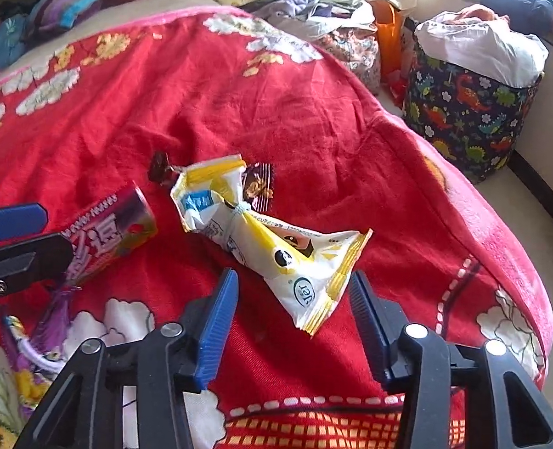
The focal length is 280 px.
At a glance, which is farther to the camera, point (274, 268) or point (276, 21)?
point (276, 21)

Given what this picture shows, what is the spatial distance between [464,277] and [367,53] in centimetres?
124.9

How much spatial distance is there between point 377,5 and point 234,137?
137.0 centimetres

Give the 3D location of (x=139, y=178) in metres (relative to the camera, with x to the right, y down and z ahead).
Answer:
(-0.092, -0.029, 0.172)

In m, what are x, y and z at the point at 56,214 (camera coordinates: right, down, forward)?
(-0.150, -0.004, 0.148)

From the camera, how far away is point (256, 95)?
0.720ft

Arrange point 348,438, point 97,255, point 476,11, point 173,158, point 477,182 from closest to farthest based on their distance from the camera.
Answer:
point 348,438
point 97,255
point 173,158
point 476,11
point 477,182

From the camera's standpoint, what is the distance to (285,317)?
0.413 feet

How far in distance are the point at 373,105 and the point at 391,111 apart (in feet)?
3.599

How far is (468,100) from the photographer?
0.702 m

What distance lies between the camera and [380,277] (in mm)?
153

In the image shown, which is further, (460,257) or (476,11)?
(476,11)

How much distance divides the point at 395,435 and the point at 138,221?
0.533ft

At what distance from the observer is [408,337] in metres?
0.070

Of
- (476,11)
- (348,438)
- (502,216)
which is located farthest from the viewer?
(502,216)

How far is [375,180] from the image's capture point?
0.542ft

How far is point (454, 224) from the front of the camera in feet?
0.497

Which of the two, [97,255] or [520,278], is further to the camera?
[520,278]

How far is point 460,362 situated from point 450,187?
0.179 m

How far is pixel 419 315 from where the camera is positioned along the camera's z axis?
0.452ft

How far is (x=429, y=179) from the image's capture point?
0.514 feet

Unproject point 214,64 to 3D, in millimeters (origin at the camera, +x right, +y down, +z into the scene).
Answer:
(-72, -174, 270)

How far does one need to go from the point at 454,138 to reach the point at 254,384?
1050mm
